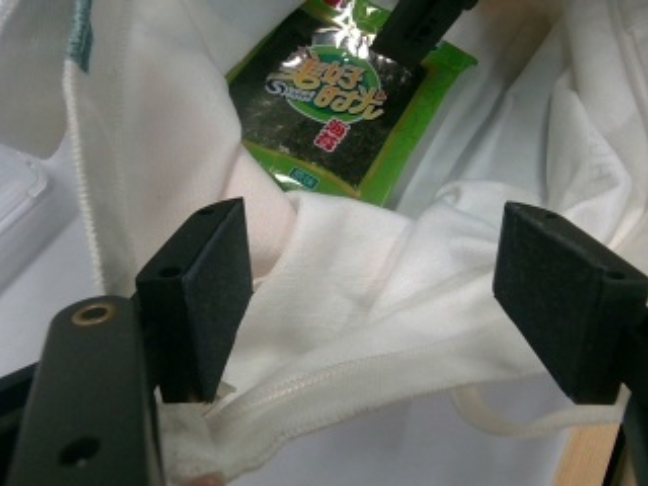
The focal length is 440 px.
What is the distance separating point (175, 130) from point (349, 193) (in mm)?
79

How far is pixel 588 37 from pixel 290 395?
22.0 centimetres

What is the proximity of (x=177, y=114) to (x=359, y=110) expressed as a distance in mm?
101

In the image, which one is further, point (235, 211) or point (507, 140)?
point (507, 140)

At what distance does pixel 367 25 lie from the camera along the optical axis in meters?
0.237

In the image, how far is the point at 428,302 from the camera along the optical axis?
0.458 feet

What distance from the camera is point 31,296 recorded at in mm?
188

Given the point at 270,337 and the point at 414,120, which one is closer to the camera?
the point at 270,337

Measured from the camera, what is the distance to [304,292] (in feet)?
0.510

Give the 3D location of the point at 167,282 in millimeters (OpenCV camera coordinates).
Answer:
(-26, 6, 73)

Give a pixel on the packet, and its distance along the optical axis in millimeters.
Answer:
(345, 100), 217 millimeters

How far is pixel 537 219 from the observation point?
0.305 feet

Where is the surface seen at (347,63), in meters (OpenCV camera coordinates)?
(0.012, -0.093, 0.226)

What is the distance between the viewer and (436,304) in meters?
0.138

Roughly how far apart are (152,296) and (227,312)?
2.1 centimetres

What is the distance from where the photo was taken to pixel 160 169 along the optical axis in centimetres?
14.0

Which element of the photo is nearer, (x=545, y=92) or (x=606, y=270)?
(x=606, y=270)

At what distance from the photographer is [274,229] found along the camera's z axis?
15.7 cm
